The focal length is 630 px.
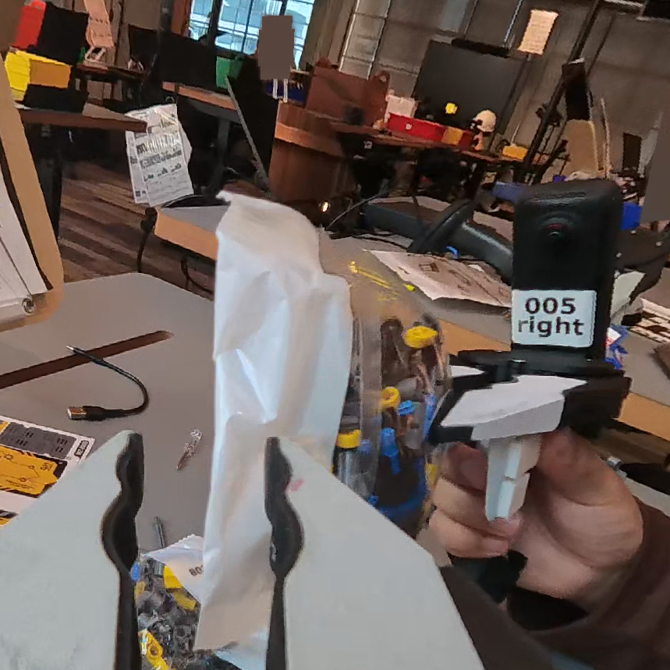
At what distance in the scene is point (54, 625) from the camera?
71 millimetres

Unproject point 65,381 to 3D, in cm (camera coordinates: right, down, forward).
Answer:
(-24.0, 3.9, 53.2)

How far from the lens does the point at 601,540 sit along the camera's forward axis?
34.3cm

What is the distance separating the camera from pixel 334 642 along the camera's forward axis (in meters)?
0.075

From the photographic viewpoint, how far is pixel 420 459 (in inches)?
9.12

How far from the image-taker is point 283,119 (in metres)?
3.935

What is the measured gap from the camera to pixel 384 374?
21.3cm

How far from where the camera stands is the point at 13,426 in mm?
438

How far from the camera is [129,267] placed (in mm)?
3166

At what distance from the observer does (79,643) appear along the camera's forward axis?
0.225 ft

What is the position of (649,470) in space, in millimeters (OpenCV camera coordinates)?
(341, 163, 773)
